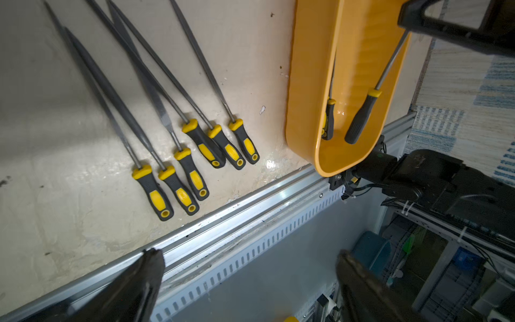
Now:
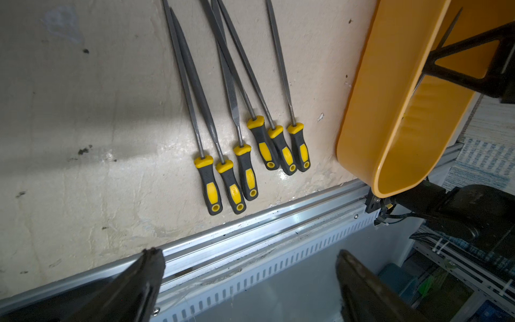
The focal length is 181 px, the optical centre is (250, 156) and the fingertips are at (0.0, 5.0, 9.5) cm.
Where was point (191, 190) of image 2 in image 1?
[137, 201]
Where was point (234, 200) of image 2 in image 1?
[184, 202]
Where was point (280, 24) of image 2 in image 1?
[196, 27]
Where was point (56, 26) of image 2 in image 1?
out of view
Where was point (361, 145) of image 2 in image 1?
[301, 131]
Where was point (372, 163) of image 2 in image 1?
[311, 146]
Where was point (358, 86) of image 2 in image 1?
[293, 75]
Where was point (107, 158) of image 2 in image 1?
[32, 185]
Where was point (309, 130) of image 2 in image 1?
[253, 123]
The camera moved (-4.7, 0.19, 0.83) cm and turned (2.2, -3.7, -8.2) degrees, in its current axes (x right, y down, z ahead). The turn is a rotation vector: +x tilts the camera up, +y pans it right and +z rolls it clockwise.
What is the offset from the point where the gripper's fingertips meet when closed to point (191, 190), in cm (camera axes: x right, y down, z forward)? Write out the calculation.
Match in image 1: (137, 201)
Lens distortion: small
Without the rotation = (137, 201) rotated by (-2.2, 3.7, 8.2) degrees = (146, 191)
Parallax in x = 146 - 191 = -45 px
Pixels from centre = 146 - 250 = -104 px
Depth = (focal length · move right - pixels from centre · move ahead) / parallax = (181 · (-4.7) - (-104) · 0.83) / (-45) = (-850.7 - (-86.32)) / (-45) = -764.38 / (-45) = 17.0 cm
Right of the camera ≈ -5.6 cm
Down from the camera ≈ 3.0 cm
From the fingertips = (right, down, depth) - fingertips = (-5.6, 3.0, 17.0) - (0.0, 5.0, 9.5) = (-5.6, -2.0, 7.5) cm
If I closed now, would that point be between the fingertips? no
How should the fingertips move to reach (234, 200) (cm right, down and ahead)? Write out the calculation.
Match in image 1: (184, 202)
Lens distortion: small
Without the rotation = (184, 202) rotated by (-2.2, 3.7, 8.2) degrees = (190, 199)
Parallax in x = 190 - 234 = -44 px
Pixels from centre = 190 - 250 = -60 px
Depth = (focal length · move right - pixels from centre · move ahead) / parallax = (181 · (-4.7) - (-60) · 0.83) / (-44) = (-850.7 - (-49.8)) / (-44) = -800.9 / (-44) = 18.2 cm
Right of the camera ≈ -1.6 cm
Down from the camera ≈ 4.1 cm
From the fingertips = (right, down, depth) - fingertips = (-1.6, 4.1, 18.2) - (0.0, 5.0, 9.5) = (-1.6, -0.9, 8.7) cm
If I closed now, would that point be between the fingertips? no
